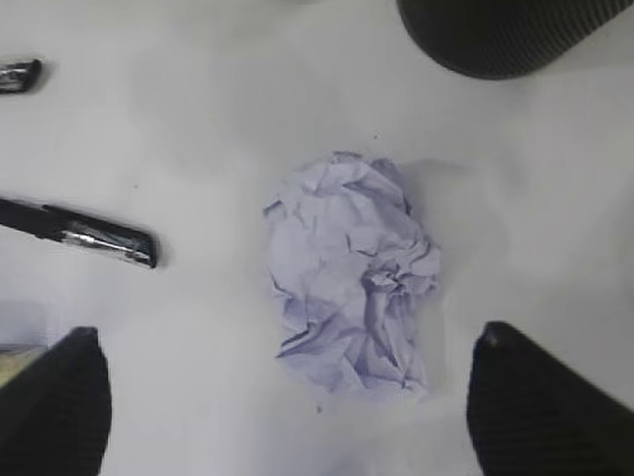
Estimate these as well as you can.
Q1. Where along the depth axis is the pen holder located at (516, 4), counting from the camera?
A1. About 183mm.

Q2. Taking depth into account, what's the distance between the pen holder located at (516, 4) and the paper located at (356, 275)?
A2. About 96mm.

Q3. So is the paper located at (356, 275) further from the camera than 400mm, would you say?
A3. Nope.

Q4. Estimate depth: the spot at pixel (341, 474).
A4. About 249mm.

Q5. Of the spot at pixel (113, 88) and the spot at pixel (376, 166), which lies nearer to the camera?
A5. The spot at pixel (376, 166).

Q6. Which one's nearer, the spot at pixel (546, 414) or the spot at pixel (570, 115)?
A6. The spot at pixel (546, 414).

Q7. Please tell me the depth of the spot at pixel (579, 419) as seen from the camera.
A7. About 86mm.

Q8. What is the depth value of the spot at pixel (439, 344)?
A8. About 251mm.

